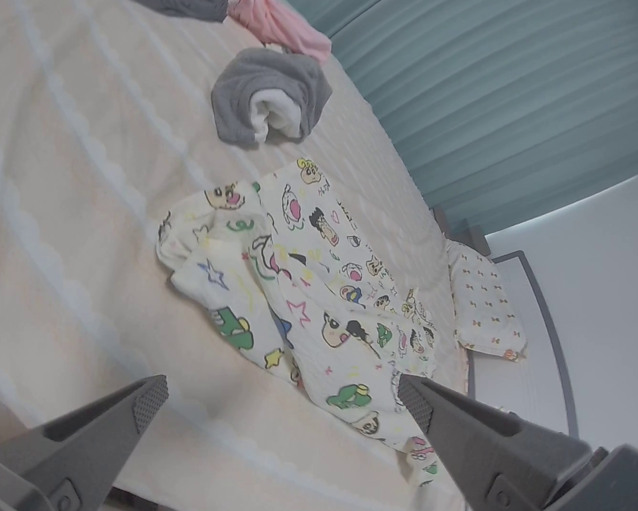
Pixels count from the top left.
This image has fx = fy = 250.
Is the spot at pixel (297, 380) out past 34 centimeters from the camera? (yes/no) no
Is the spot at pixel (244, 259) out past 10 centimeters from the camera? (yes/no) yes
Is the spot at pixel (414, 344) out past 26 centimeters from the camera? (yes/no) yes
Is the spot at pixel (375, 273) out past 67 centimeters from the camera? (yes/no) no
